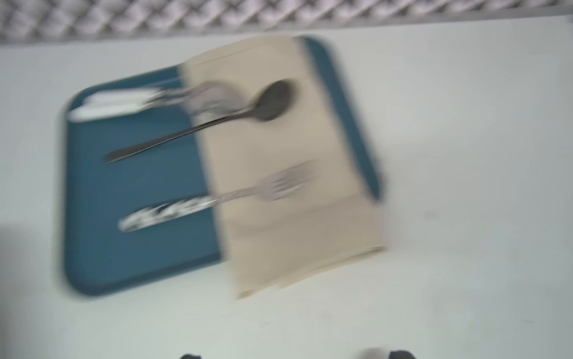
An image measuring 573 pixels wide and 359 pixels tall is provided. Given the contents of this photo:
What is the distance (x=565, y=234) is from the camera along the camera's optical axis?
0.260 m

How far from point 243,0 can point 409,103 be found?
0.229 metres

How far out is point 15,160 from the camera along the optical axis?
269 mm

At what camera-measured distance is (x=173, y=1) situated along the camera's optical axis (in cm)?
34.5

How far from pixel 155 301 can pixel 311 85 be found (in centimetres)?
25.3

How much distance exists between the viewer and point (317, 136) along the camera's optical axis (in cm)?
27.2

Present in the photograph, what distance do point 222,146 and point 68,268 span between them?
175 mm

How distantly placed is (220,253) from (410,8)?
361 mm

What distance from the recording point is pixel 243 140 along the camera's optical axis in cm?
26.4

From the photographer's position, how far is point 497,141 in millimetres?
306

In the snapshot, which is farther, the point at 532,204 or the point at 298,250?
the point at 532,204

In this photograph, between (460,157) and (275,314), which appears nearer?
(275,314)

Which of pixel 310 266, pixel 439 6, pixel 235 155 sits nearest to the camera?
pixel 310 266

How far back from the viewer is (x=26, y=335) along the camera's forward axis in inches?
8.18

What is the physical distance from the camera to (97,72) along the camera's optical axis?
32.4 centimetres

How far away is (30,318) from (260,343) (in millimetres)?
198

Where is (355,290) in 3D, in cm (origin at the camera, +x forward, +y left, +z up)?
(23.2, -5.9, -8.9)

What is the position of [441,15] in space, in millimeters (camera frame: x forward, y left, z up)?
(378, -195, 193)

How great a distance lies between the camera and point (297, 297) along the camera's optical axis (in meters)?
0.227

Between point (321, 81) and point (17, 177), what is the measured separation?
337 millimetres

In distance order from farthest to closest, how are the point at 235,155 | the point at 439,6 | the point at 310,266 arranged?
the point at 439,6 → the point at 235,155 → the point at 310,266

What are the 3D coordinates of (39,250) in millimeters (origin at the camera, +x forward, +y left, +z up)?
(234, 228, -61)

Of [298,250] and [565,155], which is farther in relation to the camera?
[565,155]
